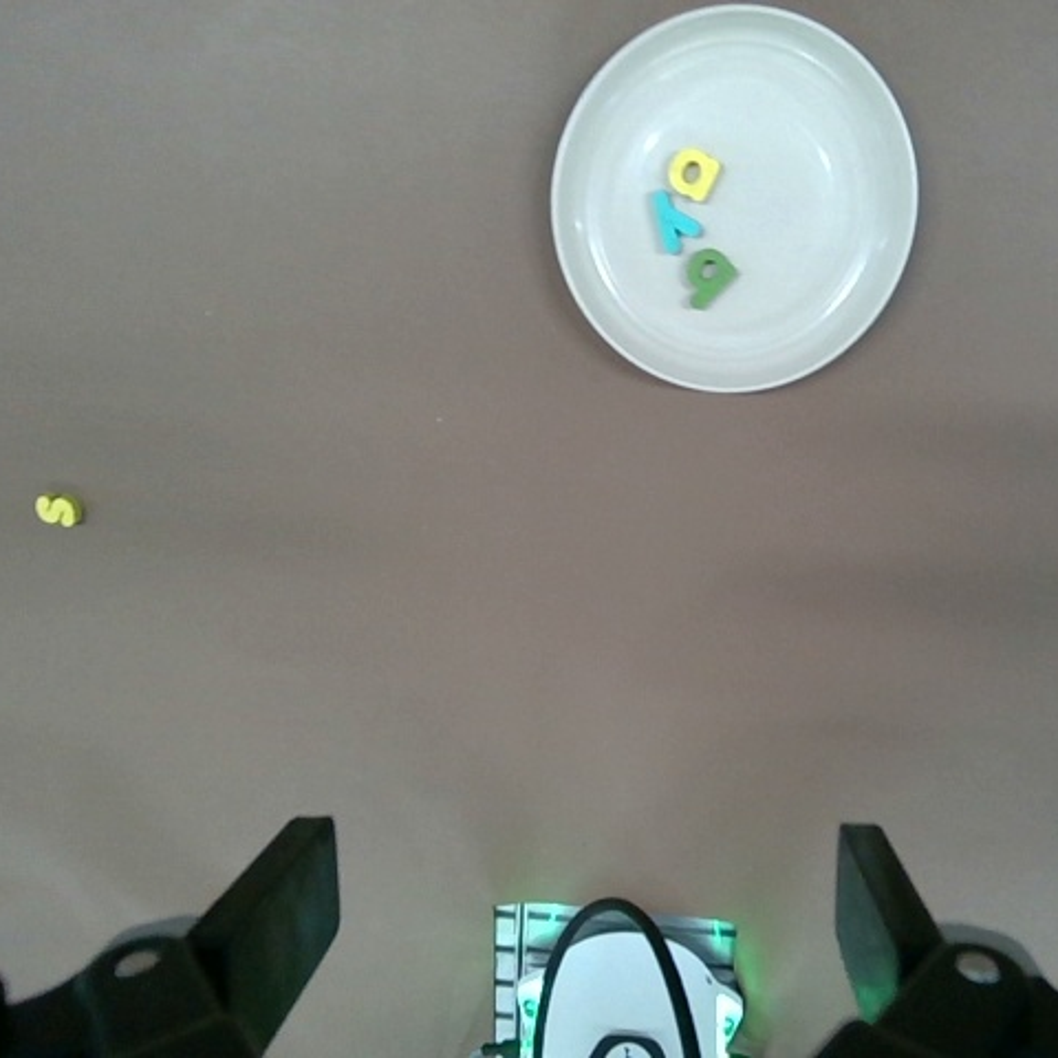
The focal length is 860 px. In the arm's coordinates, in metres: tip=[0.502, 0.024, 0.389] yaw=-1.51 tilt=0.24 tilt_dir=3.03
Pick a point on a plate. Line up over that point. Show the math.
Plate: at (732, 201)
Going straight down, the gripper lands at: (653, 412)
Offset right in the image ≈ 0.045 m
Offset up in the image ≈ 0.121 m
Image right, in the arm's axes = (cos(yaw), sin(yaw)) = (cos(-1.51), sin(-1.51)) = (0.061, -0.998)
Image up, in the arm's axes = (-sin(yaw), cos(yaw)) = (0.998, 0.061)
Move = offset right × image right + offset up × image up = 0.045 × (0.061, -0.998) + 0.121 × (0.998, 0.061) = (0.124, -0.038) m
Goal = tip + move = (0.502, 0.024) + (0.124, -0.038) = (0.626, -0.014) m
Distance to move = √(0.124² + (-0.038)²) = 0.130 m
Already lined up (within 0.02 m)? 0.130 ≥ 0.02, so no
